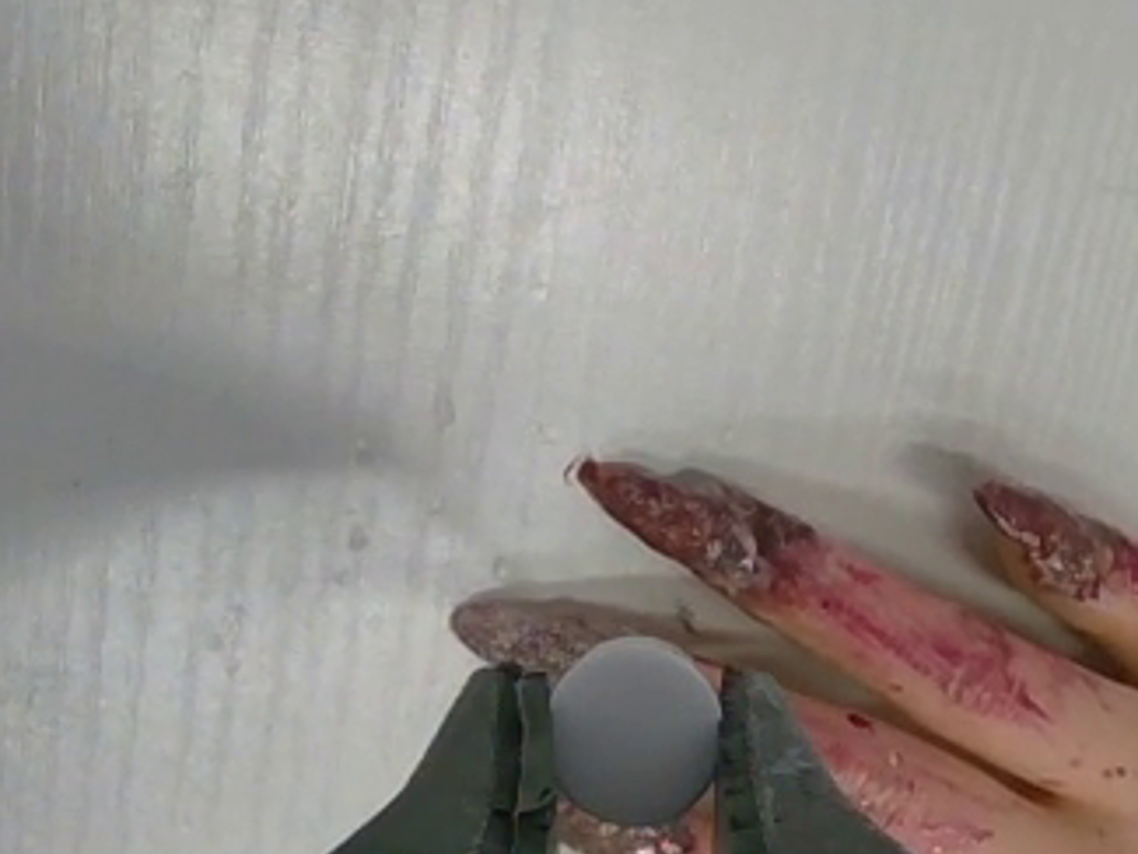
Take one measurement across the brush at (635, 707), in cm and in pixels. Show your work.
True span ≈ 1.6 cm
Opposite edges: (635, 638), (635, 824)
Apparent span = 824 - 638 = 186 px
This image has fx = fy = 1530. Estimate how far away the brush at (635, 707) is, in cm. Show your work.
Depth = focal length · true span / apparent span = 1530 · 1.6 / 186 = 13.2 cm
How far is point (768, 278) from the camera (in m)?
0.195
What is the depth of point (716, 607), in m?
0.209
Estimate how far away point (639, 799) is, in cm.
12.7
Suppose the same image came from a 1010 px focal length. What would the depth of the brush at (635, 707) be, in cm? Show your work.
Depth = focal length · true span / apparent span = 1010 · 1.6 / 186 = 8.7 cm
